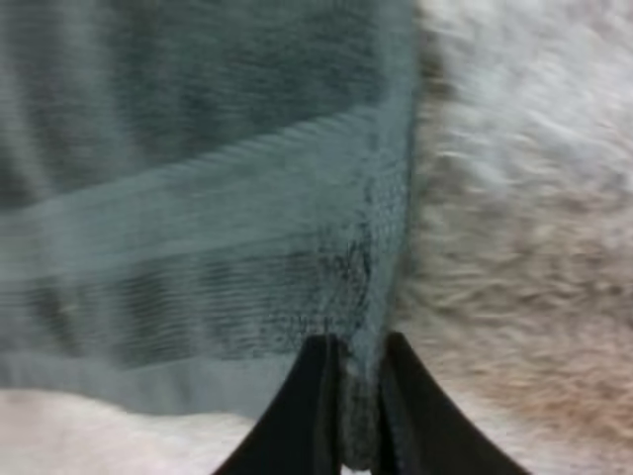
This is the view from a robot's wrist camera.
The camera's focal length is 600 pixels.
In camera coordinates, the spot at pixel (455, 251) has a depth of 12.5 centimetres.
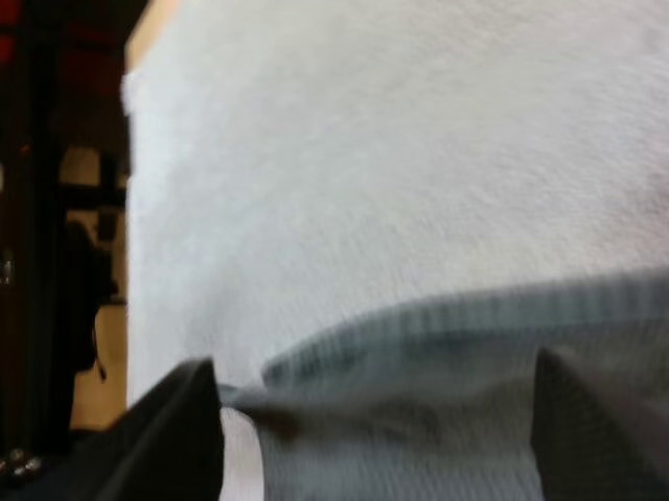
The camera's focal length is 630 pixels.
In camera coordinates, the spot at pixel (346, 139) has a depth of 31.8 centimetres.
